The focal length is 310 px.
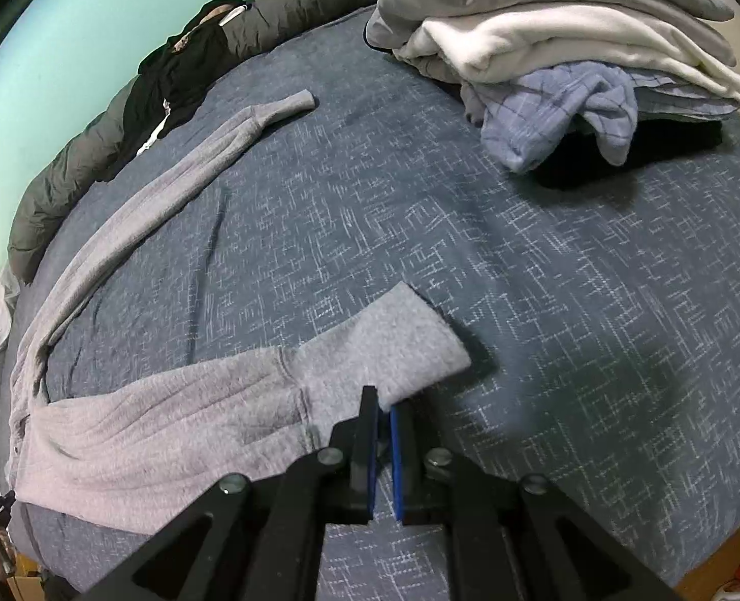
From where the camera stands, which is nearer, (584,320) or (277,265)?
(584,320)

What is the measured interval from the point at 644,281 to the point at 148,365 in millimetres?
389

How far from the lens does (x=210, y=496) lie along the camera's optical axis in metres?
0.060

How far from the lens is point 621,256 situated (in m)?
0.130

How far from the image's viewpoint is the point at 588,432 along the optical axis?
0.104 m

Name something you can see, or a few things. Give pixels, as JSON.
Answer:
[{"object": "dark bolster", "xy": [78, 161]}]

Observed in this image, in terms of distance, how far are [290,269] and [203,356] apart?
97 millimetres

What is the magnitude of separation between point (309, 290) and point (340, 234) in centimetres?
4.6

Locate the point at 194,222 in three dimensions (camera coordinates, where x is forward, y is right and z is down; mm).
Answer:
(309, -200, -91)

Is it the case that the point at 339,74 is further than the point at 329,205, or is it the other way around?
the point at 339,74

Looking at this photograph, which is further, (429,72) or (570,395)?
(429,72)

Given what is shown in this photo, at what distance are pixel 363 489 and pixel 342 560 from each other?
3.74 inches

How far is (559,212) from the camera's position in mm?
157

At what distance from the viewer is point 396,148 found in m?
0.238

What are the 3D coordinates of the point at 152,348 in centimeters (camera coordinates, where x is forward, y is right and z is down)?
(24.9, -21.5, 4.5)

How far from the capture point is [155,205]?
0.354 metres

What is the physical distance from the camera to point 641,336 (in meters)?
0.109

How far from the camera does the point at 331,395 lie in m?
0.149
